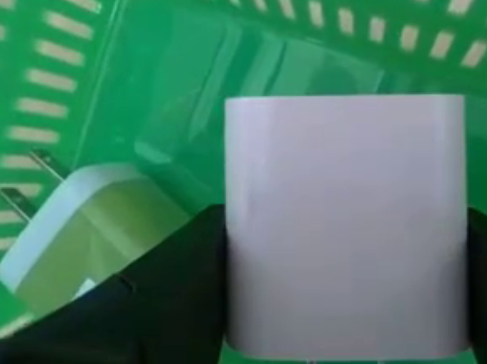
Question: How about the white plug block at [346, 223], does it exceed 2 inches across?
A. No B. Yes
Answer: A

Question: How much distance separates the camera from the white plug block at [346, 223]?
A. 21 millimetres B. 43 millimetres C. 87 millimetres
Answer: C

